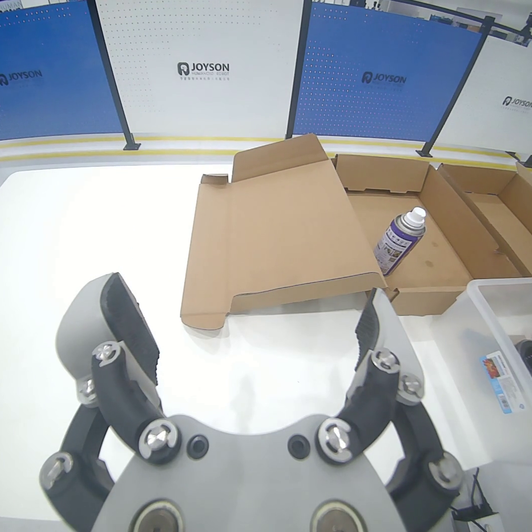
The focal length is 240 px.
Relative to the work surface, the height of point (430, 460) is 226 mm.
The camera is 305 mm above the work surface.
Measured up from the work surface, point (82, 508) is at 224 mm.
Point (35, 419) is 0 mm above the work surface.
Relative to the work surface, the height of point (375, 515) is 239 mm.
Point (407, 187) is 18 mm above the work surface.
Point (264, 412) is 0 mm above the work surface.
